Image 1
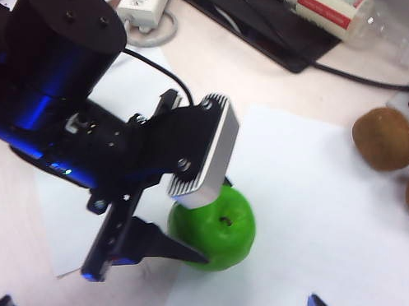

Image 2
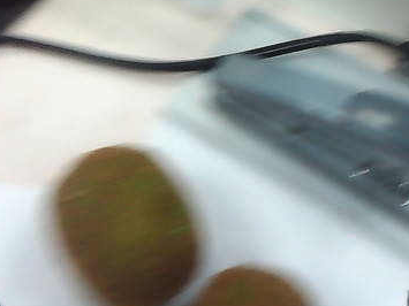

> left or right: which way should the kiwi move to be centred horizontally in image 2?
right
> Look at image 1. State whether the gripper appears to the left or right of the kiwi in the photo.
left
